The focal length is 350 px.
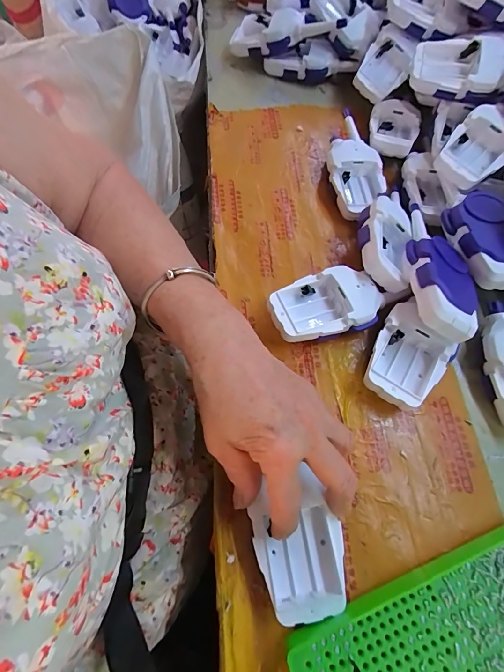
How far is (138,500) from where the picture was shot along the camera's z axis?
0.825ft

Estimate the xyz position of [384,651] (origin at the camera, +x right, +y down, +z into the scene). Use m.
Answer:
(0.089, 0.211, 0.236)

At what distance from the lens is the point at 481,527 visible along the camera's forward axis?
275 millimetres

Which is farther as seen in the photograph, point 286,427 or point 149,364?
point 149,364

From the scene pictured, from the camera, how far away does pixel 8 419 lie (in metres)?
0.15

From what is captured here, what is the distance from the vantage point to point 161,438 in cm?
27.8

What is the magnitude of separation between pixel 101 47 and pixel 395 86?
392mm

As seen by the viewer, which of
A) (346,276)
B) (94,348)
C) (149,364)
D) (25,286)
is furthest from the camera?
(346,276)

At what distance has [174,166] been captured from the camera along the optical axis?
45.6cm

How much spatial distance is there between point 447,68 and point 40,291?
0.50 meters

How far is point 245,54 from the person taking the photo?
19.83 inches

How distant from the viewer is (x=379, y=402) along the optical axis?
0.32m

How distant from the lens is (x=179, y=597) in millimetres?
293

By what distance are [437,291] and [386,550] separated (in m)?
0.21

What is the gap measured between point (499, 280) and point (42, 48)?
593mm

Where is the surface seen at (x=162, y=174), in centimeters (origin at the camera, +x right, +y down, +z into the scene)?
(-11.9, -21.6, 46.0)

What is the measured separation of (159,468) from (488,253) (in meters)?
0.34

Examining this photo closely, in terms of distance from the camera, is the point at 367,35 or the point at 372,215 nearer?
the point at 372,215

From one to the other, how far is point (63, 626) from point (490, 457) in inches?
12.69

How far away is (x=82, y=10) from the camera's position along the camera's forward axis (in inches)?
20.75

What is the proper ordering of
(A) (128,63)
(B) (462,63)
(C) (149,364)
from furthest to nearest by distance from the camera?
(A) (128,63)
(B) (462,63)
(C) (149,364)

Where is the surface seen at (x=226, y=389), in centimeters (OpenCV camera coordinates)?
(-1.5, 3.3, 21.5)
